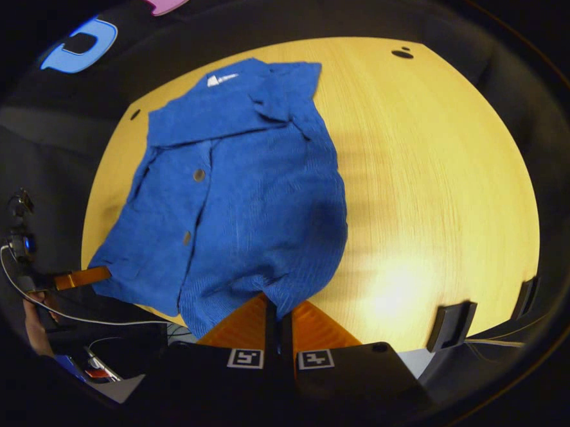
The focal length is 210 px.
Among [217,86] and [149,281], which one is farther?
[217,86]

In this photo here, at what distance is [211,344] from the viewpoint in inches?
2.86

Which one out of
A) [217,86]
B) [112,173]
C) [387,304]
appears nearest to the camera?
[387,304]

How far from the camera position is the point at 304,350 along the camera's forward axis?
0.073 metres

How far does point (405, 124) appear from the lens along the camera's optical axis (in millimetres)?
242

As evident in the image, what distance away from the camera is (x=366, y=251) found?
0.707 feet

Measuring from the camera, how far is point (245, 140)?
0.305m

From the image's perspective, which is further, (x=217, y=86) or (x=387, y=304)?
(x=217, y=86)

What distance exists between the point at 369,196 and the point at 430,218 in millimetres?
85

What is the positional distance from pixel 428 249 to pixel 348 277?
104mm

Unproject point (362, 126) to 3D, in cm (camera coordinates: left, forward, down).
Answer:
(-11.4, 26.0, -14.4)

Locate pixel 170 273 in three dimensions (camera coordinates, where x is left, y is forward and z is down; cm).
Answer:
(17.6, 27.1, 10.5)

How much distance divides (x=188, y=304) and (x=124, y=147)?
22.62 inches

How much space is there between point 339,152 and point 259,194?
4.93 inches

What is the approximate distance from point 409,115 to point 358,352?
1.123 feet

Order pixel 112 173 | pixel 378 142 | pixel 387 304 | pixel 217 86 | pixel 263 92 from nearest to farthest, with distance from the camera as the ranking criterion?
pixel 387 304 < pixel 378 142 < pixel 263 92 < pixel 217 86 < pixel 112 173

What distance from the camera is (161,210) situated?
317mm

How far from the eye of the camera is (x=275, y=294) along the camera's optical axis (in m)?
0.126

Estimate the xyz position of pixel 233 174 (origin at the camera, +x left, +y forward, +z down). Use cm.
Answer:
(7.5, 29.0, -6.5)

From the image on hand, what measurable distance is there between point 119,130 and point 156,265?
0.668 metres

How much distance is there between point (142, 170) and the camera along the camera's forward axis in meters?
0.343

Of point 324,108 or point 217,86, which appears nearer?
point 324,108

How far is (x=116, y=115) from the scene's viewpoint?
1.992 ft
